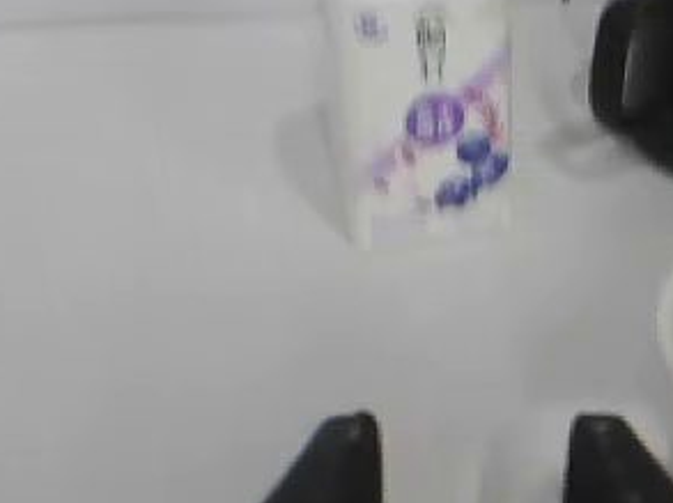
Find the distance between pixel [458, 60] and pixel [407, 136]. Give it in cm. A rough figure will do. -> 3
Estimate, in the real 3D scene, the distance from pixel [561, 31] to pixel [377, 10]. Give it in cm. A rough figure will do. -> 20
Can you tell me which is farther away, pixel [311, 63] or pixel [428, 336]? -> pixel [311, 63]
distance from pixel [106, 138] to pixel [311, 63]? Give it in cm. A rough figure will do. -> 10
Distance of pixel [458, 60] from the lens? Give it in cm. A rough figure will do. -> 33
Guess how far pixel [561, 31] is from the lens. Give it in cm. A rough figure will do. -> 50
